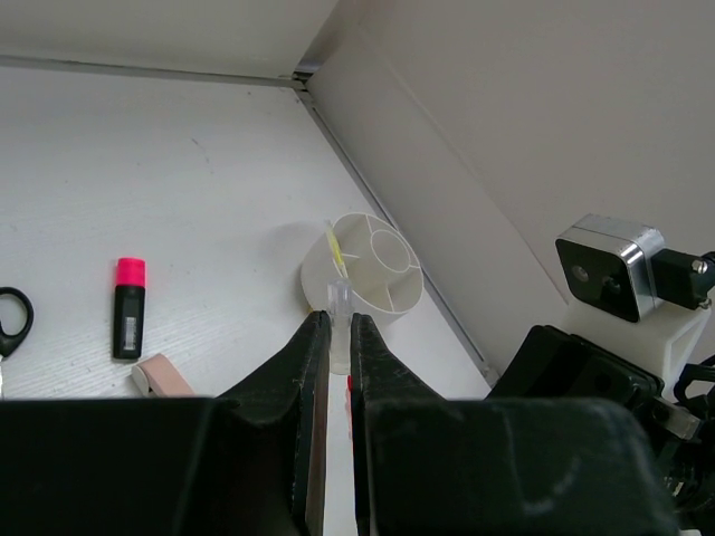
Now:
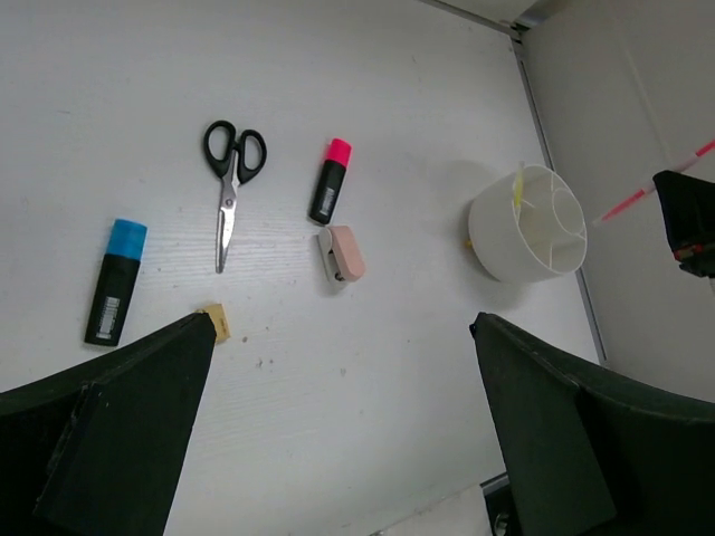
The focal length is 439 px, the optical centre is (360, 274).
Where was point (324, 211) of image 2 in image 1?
[129, 346]
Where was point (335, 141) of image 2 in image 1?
[122, 261]
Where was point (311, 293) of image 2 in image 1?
hidden
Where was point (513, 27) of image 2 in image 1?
[294, 78]
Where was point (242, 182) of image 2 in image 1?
[7, 354]
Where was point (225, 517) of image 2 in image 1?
out of view
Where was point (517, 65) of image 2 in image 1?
[309, 114]
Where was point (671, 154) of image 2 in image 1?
[467, 161]
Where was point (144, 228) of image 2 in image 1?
out of view
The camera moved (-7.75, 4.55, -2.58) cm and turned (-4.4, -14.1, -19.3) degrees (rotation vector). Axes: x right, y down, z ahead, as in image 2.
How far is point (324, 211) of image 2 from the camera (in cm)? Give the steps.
Match in image 1: (129, 346)
Lens distortion: small
Corrected for the turn = (129, 346) rotated by (4.4, 14.1, 19.3) degrees = (248, 252)
Parallax in x = 248 − 324 = -76 px
Pixels from centre = 248 − 360 = -112 px
Depth = (focal length × move right − pixels from centre × move ahead) / parallax = (439 × (-7.75) − (-112) × (-2.58)) / (-76) = (-3402.25 − 288.96) / (-76) = -3691.21 / (-76) = 48.6 cm
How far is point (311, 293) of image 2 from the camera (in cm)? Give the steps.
Match in image 1: hidden, so can't triangulate
Estimated depth ≈ 45.8 cm
